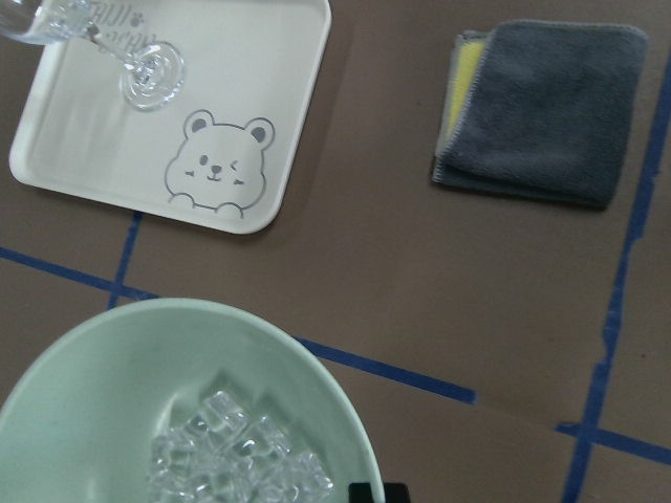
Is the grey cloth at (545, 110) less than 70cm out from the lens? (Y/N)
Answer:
Y.
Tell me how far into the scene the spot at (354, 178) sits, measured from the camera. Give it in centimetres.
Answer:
38.6
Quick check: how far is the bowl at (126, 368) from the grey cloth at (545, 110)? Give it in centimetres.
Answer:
30.5
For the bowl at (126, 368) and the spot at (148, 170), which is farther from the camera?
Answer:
spot at (148, 170)
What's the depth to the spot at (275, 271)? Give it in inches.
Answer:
15.5
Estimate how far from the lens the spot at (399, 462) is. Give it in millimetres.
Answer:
343
